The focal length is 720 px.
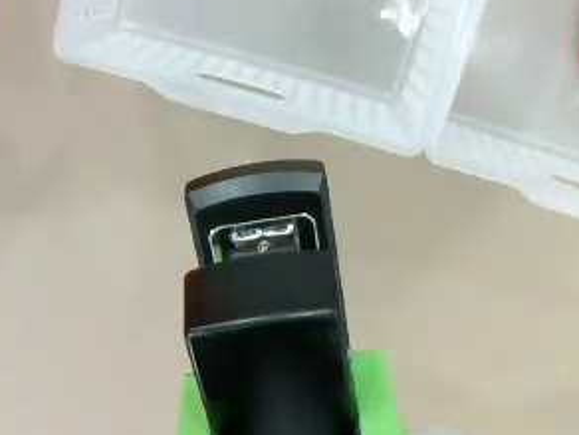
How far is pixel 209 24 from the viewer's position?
1.443 ft

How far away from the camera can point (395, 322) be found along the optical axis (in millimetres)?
507

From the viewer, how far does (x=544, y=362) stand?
51.2cm

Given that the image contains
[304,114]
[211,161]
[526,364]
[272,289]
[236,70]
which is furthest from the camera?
[526,364]

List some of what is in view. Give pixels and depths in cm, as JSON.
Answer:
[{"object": "black stapler", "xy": [274, 392], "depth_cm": 11.7}]

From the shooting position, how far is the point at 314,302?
11.3 centimetres

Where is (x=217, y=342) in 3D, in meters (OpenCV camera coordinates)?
(-0.011, 0.020, 0.113)

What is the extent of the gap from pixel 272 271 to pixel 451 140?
1.034ft

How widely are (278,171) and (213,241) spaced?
20 mm

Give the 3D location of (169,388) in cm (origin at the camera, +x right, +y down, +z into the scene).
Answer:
(-9.2, 13.1, 53.9)

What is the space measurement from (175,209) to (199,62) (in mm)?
112

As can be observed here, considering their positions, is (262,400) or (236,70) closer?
(262,400)

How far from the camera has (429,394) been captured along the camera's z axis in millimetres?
526

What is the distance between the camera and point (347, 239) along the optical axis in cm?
48.7

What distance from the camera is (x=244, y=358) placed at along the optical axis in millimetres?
114

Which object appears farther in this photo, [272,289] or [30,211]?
[30,211]

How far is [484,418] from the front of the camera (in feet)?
1.745

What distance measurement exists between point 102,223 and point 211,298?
0.397m
